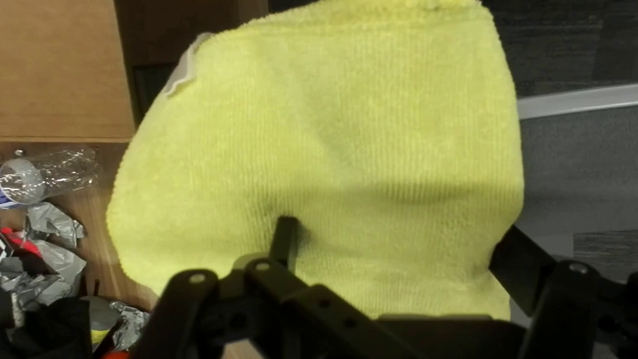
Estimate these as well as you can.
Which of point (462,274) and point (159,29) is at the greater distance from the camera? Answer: point (159,29)
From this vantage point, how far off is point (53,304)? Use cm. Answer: 59.9
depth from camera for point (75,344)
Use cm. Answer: 55.7
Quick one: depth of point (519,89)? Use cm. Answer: 115.3
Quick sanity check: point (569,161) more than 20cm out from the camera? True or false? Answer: False.
